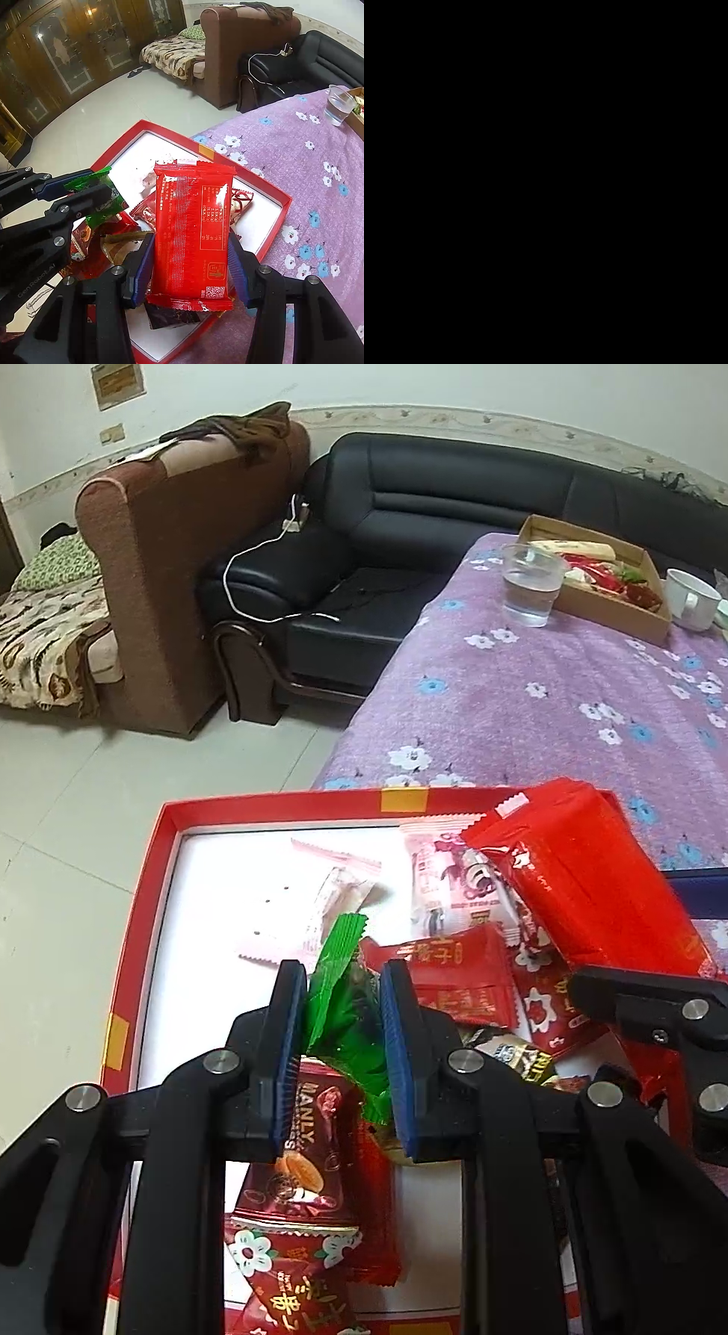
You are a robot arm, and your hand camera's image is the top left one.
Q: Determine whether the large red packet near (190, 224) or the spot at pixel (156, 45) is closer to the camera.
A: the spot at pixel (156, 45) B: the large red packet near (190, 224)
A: B
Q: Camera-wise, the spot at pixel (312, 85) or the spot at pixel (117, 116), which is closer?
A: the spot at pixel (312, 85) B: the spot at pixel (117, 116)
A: A
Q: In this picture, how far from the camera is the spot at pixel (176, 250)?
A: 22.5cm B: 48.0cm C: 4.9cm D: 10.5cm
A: D
